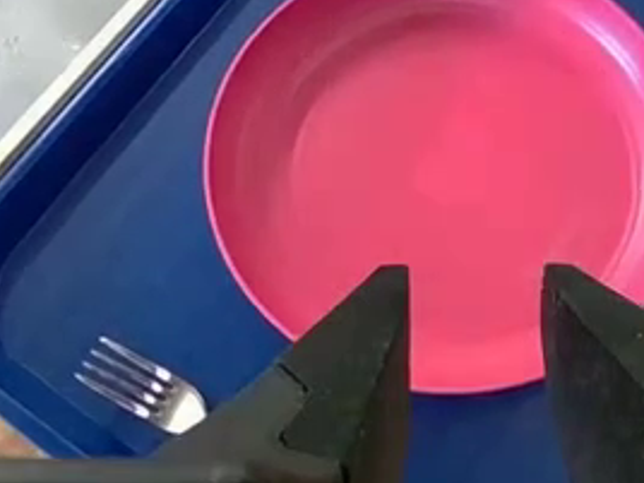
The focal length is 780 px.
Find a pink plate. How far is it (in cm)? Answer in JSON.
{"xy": [448, 135], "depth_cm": 43.6}
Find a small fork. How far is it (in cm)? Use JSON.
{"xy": [123, 376], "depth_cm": 39.4}
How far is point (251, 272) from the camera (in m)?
0.383
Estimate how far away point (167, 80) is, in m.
0.468
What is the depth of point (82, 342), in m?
0.404
